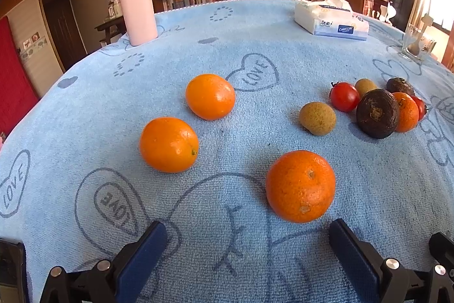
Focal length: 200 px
(1) Treating the image as a 2D array with row 0 at the bottom, is the small orange at (300, 180) in a higher-numbered row than the brown ball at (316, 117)?
Solution: no
(2) If the gripper drifted off the tissue pack and ended up over the pink bottle at (146, 24), which way did it drift, right or left?
Solution: left
(3) Sorting items by how far they are from the camera, closest first, does the tissue pack come after the small orange at (300, 180)?
Solution: yes
(4) Is the x-value of the tissue pack larger than that of the pink bottle at (146, 24) in the image?
Solution: yes
